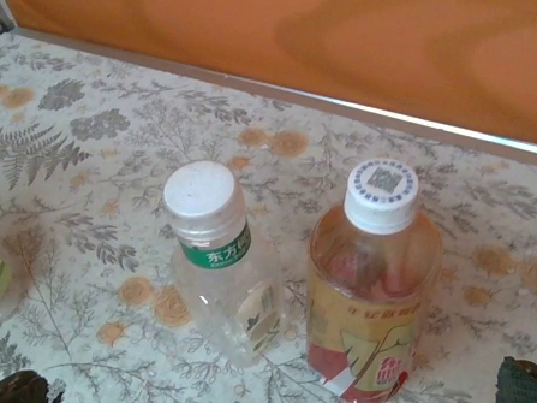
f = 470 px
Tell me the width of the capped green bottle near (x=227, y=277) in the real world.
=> 61mm
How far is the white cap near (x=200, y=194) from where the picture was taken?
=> 229mm
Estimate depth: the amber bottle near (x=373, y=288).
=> 210mm
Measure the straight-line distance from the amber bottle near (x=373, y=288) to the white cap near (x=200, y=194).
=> 93mm
